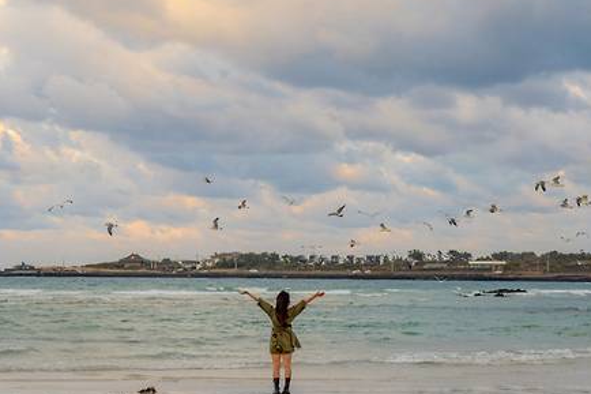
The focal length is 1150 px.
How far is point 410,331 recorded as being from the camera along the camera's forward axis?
47950 millimetres

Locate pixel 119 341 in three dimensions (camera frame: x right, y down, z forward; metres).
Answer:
(-6.09, 4.99, 39.64)

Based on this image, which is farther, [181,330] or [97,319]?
[97,319]

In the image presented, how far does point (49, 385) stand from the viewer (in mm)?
22950

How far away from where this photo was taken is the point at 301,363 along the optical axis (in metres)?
30.1

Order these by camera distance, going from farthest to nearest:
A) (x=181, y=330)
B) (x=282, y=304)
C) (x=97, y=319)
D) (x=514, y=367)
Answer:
(x=97, y=319) > (x=181, y=330) > (x=514, y=367) > (x=282, y=304)

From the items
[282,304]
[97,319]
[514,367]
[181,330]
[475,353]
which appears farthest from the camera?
[97,319]

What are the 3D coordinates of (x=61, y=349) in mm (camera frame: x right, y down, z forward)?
(-7251, 4737, 35637)

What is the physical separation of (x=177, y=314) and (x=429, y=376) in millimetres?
39092

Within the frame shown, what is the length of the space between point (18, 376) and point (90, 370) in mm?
2732

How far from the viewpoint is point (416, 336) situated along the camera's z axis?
1774 inches

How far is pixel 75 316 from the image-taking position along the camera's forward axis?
57.3 m

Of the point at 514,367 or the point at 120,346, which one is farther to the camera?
the point at 120,346

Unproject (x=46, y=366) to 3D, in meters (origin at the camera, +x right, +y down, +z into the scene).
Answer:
(-6.24, 4.24, 28.82)

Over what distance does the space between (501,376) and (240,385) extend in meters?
6.35

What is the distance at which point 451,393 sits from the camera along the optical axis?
21.9 metres

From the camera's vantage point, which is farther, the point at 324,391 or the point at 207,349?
the point at 207,349

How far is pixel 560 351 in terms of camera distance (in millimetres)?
36941

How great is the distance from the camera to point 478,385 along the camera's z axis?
2379 cm

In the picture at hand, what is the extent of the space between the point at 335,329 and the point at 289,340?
28.5 m

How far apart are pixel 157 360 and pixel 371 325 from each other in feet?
73.0

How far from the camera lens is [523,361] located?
31.4 meters

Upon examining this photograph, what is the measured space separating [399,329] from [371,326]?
1933 millimetres
